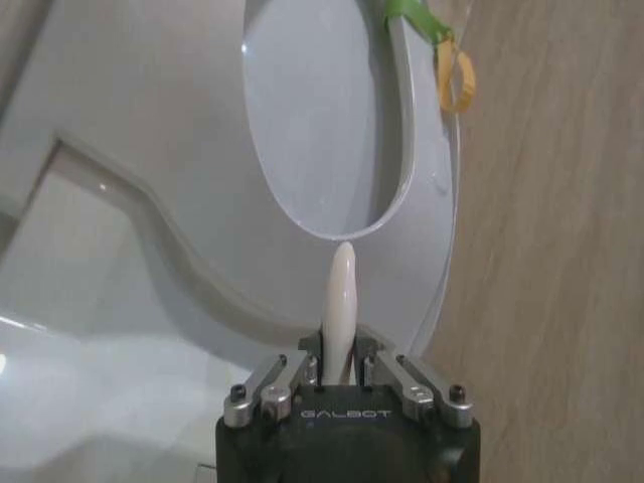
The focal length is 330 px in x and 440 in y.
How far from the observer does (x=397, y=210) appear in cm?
32.4

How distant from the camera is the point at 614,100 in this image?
0.590 m

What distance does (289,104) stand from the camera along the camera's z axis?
343mm

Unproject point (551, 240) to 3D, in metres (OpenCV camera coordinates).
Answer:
(0.408, -0.006, 0.584)

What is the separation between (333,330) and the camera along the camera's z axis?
18.9cm

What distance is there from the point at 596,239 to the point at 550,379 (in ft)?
0.625

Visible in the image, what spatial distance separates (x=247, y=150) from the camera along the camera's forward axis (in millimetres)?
233

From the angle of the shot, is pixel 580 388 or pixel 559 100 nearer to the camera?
pixel 580 388

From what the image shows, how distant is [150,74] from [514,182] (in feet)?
2.262

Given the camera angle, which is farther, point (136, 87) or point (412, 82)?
point (412, 82)

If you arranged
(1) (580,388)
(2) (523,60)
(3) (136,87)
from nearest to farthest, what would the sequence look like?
1. (3) (136,87)
2. (1) (580,388)
3. (2) (523,60)

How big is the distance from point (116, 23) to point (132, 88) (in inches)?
1.01

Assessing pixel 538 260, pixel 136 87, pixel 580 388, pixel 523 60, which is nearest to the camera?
pixel 136 87

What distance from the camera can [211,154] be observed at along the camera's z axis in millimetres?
222

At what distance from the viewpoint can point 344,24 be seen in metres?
0.400

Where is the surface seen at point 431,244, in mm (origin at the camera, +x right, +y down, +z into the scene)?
(115, -1, 354)

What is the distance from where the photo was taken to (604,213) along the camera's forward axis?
1.776 ft

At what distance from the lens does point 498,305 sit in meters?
0.616

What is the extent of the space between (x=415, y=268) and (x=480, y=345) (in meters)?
0.362

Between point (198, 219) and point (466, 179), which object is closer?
point (198, 219)

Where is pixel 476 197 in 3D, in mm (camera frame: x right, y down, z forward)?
(337, -80, 727)

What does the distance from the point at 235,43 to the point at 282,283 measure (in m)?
0.139

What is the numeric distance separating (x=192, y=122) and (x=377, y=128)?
0.815ft
